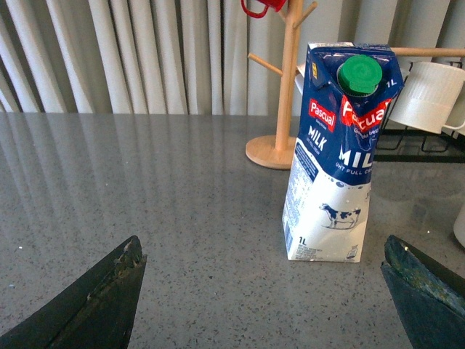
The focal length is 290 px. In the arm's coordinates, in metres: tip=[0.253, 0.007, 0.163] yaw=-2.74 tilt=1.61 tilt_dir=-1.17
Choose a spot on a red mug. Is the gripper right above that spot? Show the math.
Red mug: at (248, 11)
Going straight down, the gripper lands: below the image
Gap right in the image ≈ 0.011 m
Gap up in the image ≈ 0.405 m
Image right, in the arm's axes = (cos(yaw), sin(yaw)) = (cos(-2.74), sin(-2.74)) = (-0.920, -0.391)
Image up, in the arm's axes = (-sin(yaw), cos(yaw)) = (0.391, -0.920)
Move = gap right · image right + gap up · image up = 0.011 · (-0.920, -0.391) + 0.405 · (0.391, -0.920) = (0.148, -0.377) m
Target = tip + move = (0.253, 0.007) + (0.148, -0.377) = (0.401, -0.370) m
Length of the move = √(0.148² + (-0.377)²) = 0.405 m
Lined up (within 0.02 m)? 0.405 ≥ 0.02, so no
